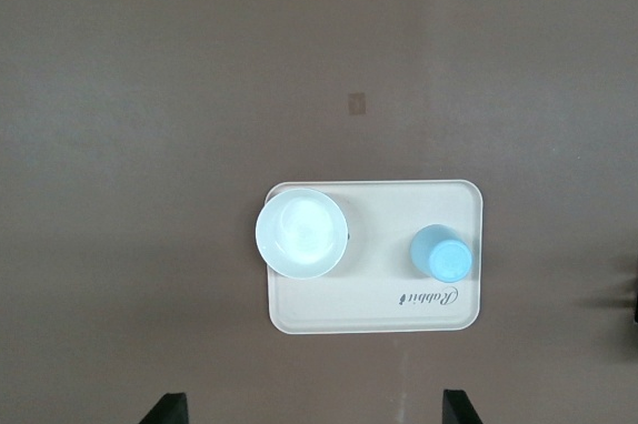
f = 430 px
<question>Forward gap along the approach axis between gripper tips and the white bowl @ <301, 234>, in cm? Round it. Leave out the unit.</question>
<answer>43</answer>
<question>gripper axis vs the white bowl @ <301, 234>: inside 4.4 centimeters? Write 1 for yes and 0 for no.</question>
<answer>0</answer>
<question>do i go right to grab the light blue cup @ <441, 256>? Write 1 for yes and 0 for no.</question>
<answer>1</answer>
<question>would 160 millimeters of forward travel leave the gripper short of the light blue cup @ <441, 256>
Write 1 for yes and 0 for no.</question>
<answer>1</answer>
